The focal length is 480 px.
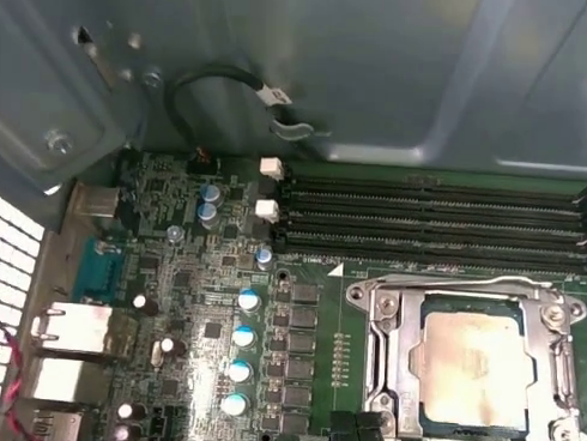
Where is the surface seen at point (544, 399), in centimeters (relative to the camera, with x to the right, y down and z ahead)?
(9.7, 6.9, 17.4)

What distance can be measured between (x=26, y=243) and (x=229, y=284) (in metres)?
0.076

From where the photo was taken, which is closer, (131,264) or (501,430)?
(501,430)

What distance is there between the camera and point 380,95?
0.186 meters

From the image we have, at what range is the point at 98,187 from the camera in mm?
196

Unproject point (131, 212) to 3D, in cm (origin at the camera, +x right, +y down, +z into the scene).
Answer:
(-7.0, -0.3, 21.2)

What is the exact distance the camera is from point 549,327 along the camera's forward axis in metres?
0.185

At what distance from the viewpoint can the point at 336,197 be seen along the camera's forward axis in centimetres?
21.7

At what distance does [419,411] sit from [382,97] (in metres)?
0.123

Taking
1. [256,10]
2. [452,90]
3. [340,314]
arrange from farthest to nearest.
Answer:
[340,314] > [452,90] > [256,10]

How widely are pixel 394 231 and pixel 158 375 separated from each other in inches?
4.56

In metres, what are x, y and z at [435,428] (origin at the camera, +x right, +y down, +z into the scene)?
(0.055, 0.080, 0.175)

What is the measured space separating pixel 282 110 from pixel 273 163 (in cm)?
2.2

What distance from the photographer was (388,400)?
180 millimetres

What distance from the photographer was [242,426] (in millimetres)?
182

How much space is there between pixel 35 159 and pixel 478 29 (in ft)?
0.478

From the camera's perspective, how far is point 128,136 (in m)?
0.181

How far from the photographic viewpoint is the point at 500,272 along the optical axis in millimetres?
200

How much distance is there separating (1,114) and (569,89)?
18.2 centimetres

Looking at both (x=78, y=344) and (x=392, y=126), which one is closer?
(x=78, y=344)

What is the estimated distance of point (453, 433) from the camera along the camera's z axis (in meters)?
0.174

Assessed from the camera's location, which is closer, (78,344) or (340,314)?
(78,344)

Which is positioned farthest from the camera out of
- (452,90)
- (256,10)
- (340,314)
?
(340,314)
